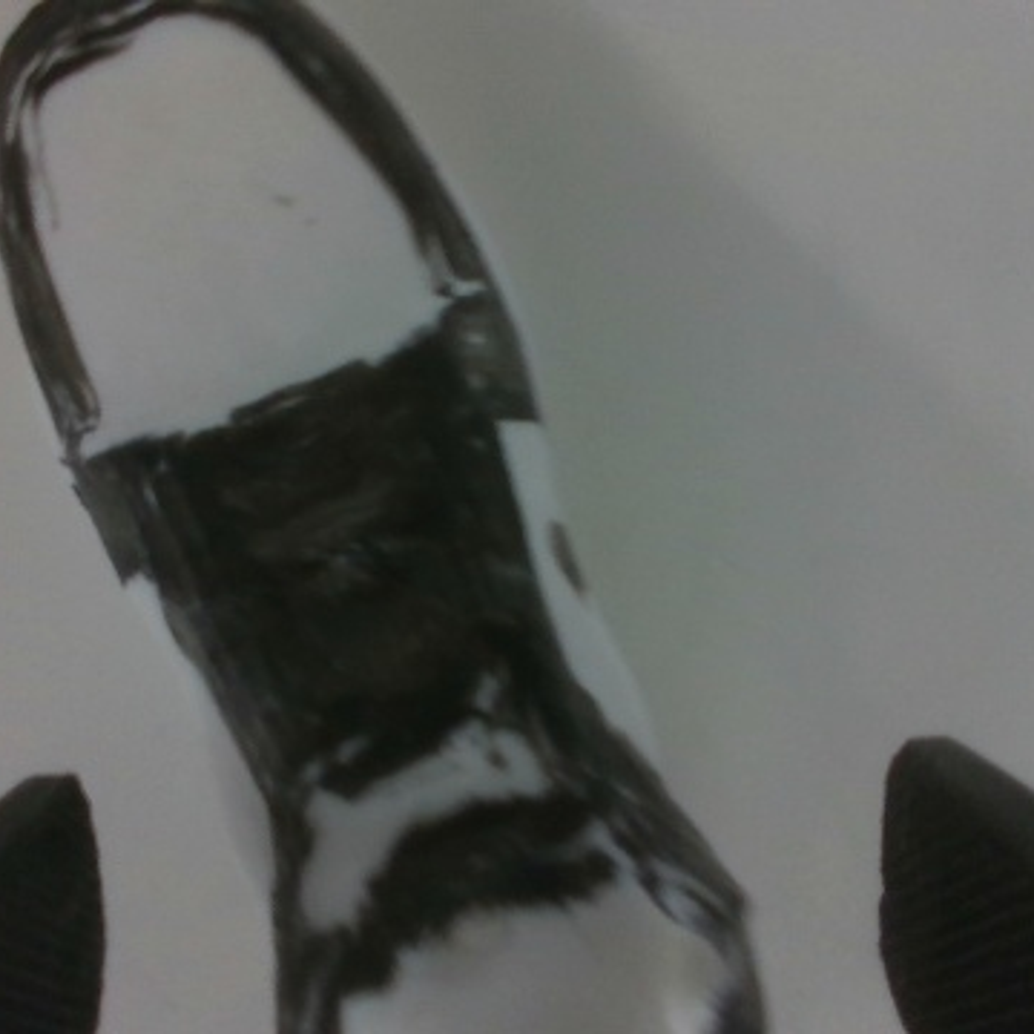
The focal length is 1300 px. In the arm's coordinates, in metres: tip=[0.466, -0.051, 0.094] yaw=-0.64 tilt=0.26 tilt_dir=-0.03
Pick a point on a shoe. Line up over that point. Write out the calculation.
Shoe: pixel (492, 799)
Where the gripper would land: (509, 856)
Error right in the picture ~ -0.002 m
Error up in the picture ~ 0.006 m
Picture right, in the arm's axes = (cos(yaw), sin(yaw)) = (cos(-0.64), sin(-0.64)) = (0.802, -0.597)
Picture up, in the arm's axes = (-sin(yaw), cos(yaw)) = (0.597, 0.802)
Move = error right * picture right + error up * picture up = -0.002 * (0.802, -0.597) + 0.006 * (0.597, 0.802) = (0.002, 0.006) m
Target = tip + move = (0.466, -0.051) + (0.002, 0.006) = (0.468, -0.045) m
Length of the move = sqrt(0.002**2 + 0.006**2) = 0.006 m
Lined up before the move (within 0.02 m)? 0.006 < 0.02, so yes
